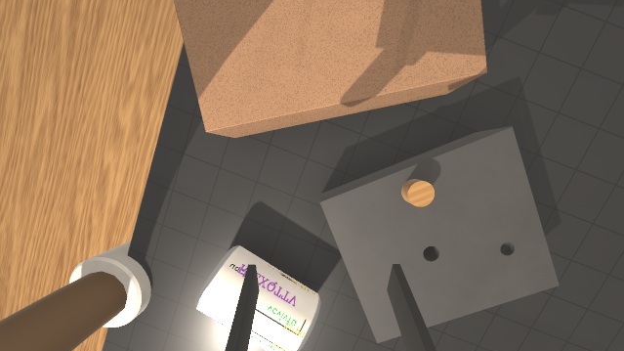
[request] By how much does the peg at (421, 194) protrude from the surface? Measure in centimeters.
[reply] 2.0 cm.
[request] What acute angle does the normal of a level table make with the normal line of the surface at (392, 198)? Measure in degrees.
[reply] 0 deg.
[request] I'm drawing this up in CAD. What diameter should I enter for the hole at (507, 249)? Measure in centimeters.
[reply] 1.2 cm.
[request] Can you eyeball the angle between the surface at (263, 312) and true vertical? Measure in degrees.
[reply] 69 deg.
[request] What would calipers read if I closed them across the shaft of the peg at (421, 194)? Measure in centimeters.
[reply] 2.1 cm.
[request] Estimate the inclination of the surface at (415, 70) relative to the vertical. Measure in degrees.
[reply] 90 deg.
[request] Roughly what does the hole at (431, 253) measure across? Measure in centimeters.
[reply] 1.5 cm.
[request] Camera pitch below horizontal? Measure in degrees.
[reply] 85 deg.
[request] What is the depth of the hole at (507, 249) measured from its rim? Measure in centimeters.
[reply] 0.9 cm.
